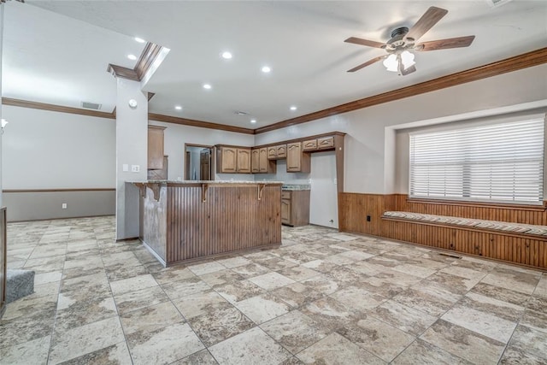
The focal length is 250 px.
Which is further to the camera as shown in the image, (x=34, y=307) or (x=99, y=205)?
(x=99, y=205)

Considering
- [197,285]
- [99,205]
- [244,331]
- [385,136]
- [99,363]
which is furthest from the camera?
[99,205]

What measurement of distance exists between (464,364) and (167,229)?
121 inches

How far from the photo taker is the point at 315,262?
3416 millimetres

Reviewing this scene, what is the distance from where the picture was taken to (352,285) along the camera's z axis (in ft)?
8.73

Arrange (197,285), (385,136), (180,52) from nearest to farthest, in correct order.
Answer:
(197,285) → (180,52) → (385,136)

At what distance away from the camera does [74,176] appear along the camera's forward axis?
22.4 feet

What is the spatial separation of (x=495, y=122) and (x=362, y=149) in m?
2.10

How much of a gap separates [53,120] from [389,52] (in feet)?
26.5

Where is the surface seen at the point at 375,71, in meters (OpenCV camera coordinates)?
(1.58, -1.71, 3.79)

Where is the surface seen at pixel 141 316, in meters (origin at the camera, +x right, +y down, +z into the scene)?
(-1.09, 1.11, 2.03)

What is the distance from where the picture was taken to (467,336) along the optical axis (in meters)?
1.82

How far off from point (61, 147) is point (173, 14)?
20.5 feet

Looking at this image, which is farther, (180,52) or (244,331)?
(180,52)

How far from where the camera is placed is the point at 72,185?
6777 mm

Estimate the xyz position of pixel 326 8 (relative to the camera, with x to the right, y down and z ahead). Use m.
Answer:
(0.52, -1.71, 2.41)

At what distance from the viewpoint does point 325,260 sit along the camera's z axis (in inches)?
139

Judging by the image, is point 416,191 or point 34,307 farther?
point 416,191

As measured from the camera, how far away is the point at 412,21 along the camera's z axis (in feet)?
8.60

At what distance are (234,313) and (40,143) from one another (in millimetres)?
7440

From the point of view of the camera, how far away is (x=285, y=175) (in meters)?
7.25

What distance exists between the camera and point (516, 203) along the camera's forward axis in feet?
12.3

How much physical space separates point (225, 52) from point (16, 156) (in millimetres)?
6501
